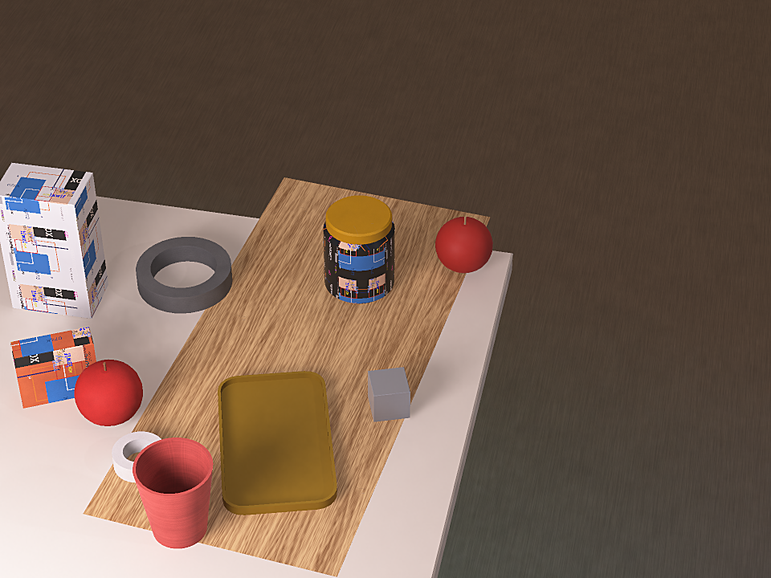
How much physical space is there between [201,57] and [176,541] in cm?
211.2

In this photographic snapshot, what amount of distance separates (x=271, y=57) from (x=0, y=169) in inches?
25.93

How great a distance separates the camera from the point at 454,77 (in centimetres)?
349.9

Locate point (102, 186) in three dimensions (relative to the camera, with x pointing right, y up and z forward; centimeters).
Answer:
(-55.2, 20.0, 320.2)

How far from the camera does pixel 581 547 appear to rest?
2.514 m

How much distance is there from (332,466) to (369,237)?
0.278 metres

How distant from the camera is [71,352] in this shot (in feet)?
5.621

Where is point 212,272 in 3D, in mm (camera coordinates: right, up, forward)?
(-202, 19, 1916)

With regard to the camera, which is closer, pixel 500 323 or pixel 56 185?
pixel 56 185

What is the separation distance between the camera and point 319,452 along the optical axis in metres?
1.693

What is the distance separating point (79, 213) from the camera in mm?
1765

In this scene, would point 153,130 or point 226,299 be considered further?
point 153,130

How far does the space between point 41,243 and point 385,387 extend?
1.353 feet

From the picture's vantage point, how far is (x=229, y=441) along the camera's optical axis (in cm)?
170.4

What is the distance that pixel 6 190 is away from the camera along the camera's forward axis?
5.795 feet

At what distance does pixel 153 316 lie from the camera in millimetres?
1857
